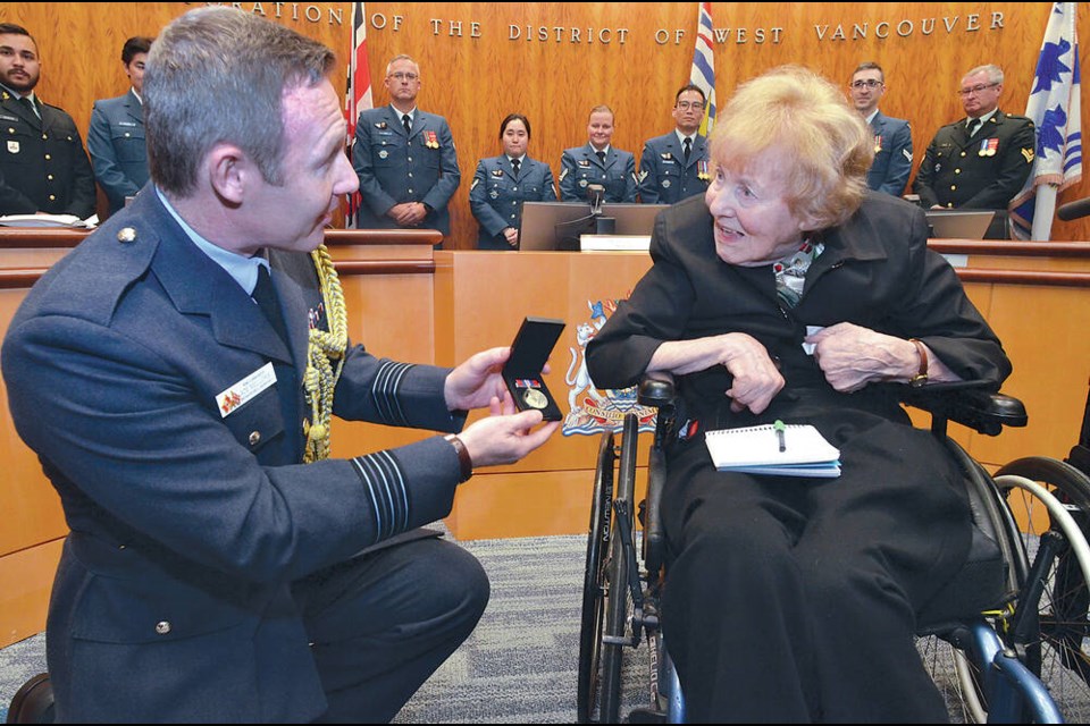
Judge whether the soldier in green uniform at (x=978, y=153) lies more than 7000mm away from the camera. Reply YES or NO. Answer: NO
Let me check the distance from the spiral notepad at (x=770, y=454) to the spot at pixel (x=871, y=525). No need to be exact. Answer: Roughly 147mm in a straight line.
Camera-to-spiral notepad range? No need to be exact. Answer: Depth: 1152mm.
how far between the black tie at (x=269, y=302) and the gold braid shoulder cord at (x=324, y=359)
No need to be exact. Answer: It's about 115mm.
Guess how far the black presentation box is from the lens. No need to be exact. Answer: Looks like 1172mm.
